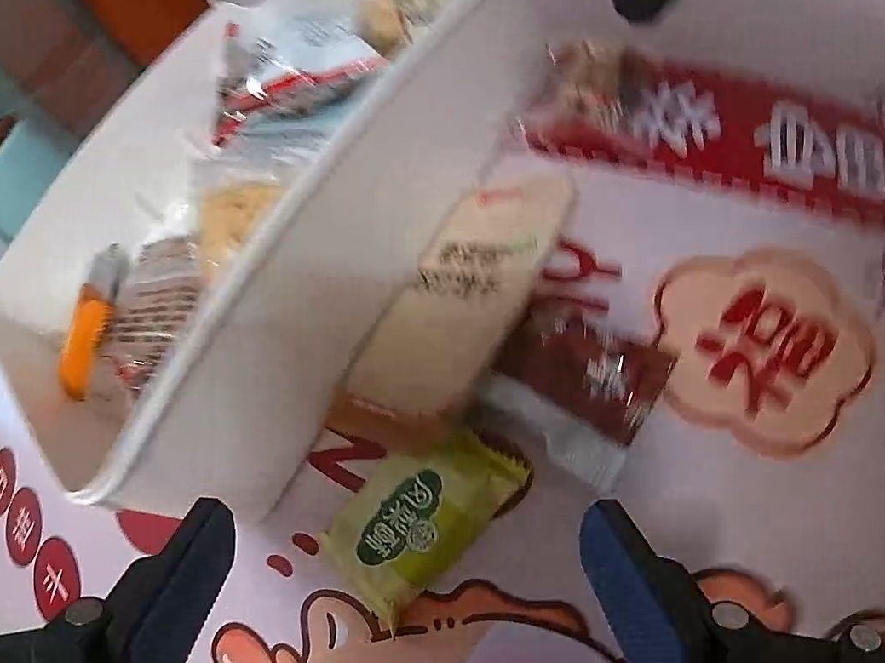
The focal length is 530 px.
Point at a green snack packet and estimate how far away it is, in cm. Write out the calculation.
Pixel: (425, 508)
Endpoints: (352, 585), (482, 442)
Size in pixels = sqrt((482 - 352)^2 + (585 - 442)^2) = 193 px
Physical size ≈ 6.4 cm
Depth = focal length * physical size / size in pixels = 530 * 6.4 / 193 = 17.6 cm
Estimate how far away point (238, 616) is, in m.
0.192
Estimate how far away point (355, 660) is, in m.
0.166
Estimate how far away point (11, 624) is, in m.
0.249
